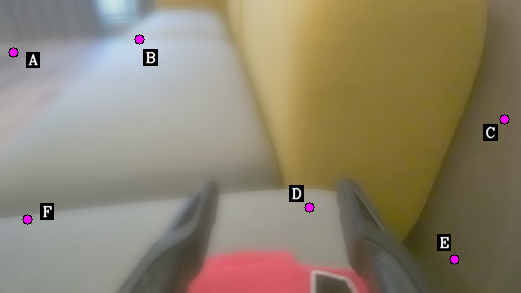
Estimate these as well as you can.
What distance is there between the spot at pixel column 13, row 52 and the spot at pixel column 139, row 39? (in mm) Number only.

2134

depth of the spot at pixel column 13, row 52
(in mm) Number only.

2768

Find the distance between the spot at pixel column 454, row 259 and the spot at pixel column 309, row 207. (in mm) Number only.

371

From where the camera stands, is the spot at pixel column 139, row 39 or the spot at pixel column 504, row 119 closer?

spot at pixel column 504, row 119

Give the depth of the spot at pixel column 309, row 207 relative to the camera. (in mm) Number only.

404

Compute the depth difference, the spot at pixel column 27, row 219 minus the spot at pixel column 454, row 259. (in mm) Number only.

-158

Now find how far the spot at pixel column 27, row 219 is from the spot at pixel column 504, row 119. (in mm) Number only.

695

